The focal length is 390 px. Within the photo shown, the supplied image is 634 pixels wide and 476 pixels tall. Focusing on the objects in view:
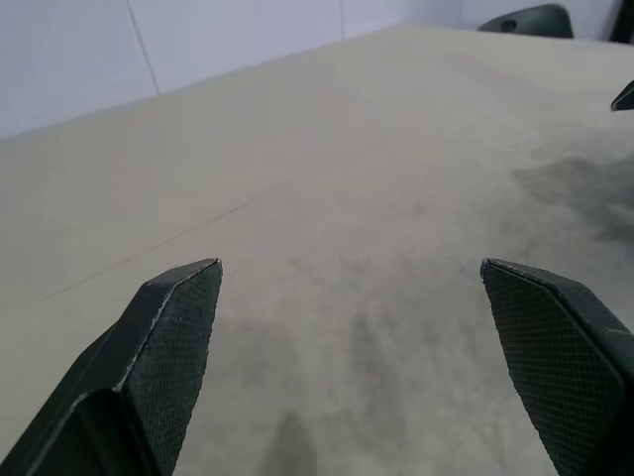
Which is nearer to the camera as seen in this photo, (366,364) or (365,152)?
(366,364)

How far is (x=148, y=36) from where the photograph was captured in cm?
60.7

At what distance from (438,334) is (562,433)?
129mm

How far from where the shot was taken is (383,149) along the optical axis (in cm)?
36.6

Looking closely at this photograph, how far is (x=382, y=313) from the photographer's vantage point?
21.3cm

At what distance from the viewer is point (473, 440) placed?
0.509 feet

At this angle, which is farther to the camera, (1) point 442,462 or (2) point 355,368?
(2) point 355,368

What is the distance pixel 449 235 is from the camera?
0.256 metres

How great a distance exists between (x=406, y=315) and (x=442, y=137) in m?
0.226

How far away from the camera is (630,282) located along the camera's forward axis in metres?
0.208

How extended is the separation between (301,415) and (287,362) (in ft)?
0.095

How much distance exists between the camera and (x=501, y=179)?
0.303 meters

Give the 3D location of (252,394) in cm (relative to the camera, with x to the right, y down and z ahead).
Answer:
(-3.1, 7.3, 18.3)

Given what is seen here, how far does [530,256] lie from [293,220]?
15.9 cm

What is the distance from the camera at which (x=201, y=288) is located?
8.9cm

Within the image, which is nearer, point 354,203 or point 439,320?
point 439,320

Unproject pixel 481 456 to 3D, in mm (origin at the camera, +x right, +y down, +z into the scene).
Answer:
(65, 85, 150)

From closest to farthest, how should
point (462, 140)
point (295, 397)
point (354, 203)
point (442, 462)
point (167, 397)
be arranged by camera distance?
point (167, 397), point (442, 462), point (295, 397), point (354, 203), point (462, 140)

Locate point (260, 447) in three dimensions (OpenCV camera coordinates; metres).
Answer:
(-0.024, 0.088, 0.163)

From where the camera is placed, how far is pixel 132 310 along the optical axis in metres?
0.069

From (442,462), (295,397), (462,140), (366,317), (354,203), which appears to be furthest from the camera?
(462,140)

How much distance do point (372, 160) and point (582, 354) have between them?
0.300m

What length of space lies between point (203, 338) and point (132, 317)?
2.4cm
